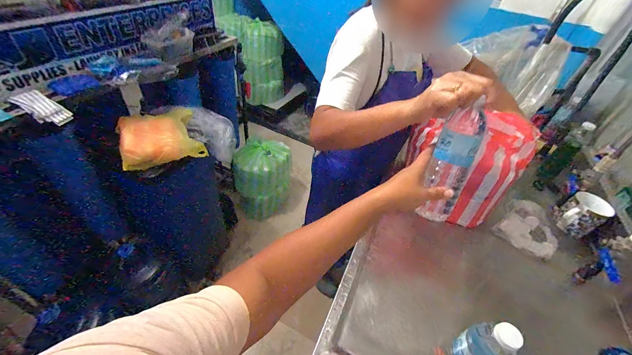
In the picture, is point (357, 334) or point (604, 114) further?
point (604, 114)

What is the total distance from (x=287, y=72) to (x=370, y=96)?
1.837 m

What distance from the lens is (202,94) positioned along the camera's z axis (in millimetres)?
1212

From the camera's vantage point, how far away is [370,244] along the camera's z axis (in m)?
0.671

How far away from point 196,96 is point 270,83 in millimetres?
1222

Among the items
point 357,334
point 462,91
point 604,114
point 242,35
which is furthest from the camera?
point 242,35

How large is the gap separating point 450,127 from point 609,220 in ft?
2.198

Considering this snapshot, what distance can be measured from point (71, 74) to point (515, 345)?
1.224m

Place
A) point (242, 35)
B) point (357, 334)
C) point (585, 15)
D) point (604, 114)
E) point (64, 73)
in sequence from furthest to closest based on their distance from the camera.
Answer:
point (242, 35), point (585, 15), point (604, 114), point (64, 73), point (357, 334)

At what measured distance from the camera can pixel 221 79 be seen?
1252 millimetres

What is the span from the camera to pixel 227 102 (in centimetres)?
136.2

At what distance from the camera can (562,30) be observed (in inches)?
49.87

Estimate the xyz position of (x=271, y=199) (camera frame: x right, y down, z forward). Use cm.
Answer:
(-27.7, 13.8, 165.9)

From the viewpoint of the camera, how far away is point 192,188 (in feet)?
3.552

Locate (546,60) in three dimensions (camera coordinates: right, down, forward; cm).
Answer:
(79.4, -40.2, 92.0)

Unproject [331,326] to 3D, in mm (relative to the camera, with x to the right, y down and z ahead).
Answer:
(30, 292, 524)

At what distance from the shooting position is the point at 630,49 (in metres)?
1.042

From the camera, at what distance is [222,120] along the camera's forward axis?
1.112m

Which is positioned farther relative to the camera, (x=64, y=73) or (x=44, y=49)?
(x=64, y=73)

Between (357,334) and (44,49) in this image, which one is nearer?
(357,334)

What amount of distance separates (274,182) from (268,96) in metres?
1.092

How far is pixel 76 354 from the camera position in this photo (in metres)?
0.177

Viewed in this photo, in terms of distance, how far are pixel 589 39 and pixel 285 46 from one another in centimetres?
182.0
